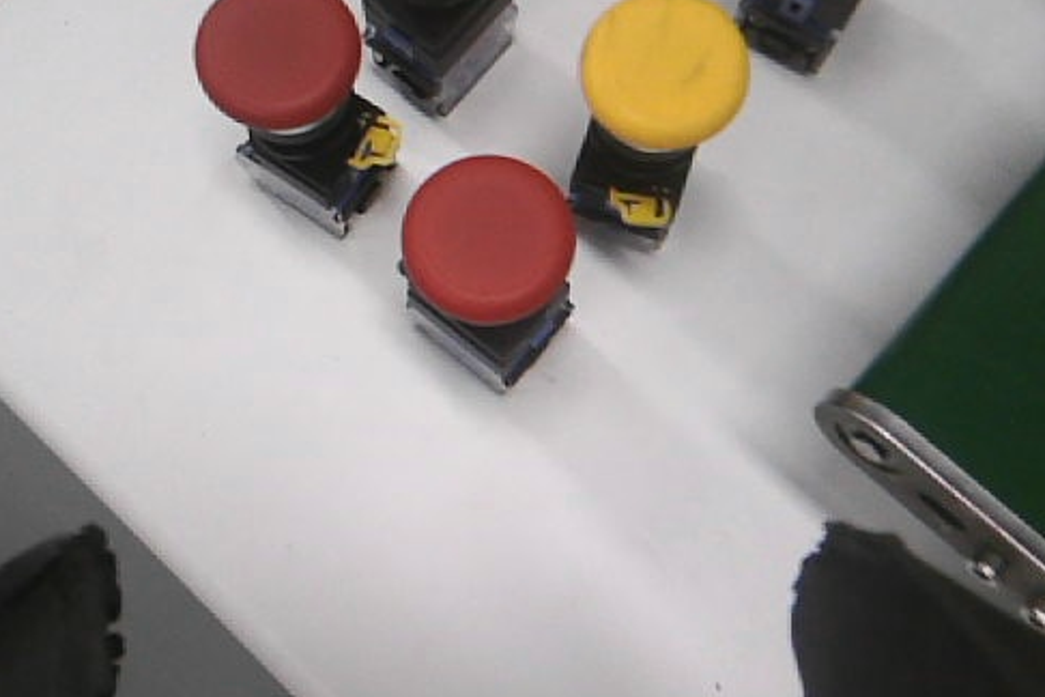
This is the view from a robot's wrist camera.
Operator: Any idea how wide the red button at x=487, y=224 is, in metres? Use a full sentence.
Robot: In reality, the red button at x=487, y=224 is 0.038 metres wide.
Operator: Find the distance between the red button at x=487, y=224 and the camera. Measure in metres. Use a full sentence.
Robot: In camera coordinates, the red button at x=487, y=224 has a depth of 0.230 metres.
Operator: please estimate depth for the yellow button at x=663, y=67
Measure in metres. Use a full sentence.
Robot: From the viewpoint of this photo, the yellow button at x=663, y=67 is 0.238 metres away.
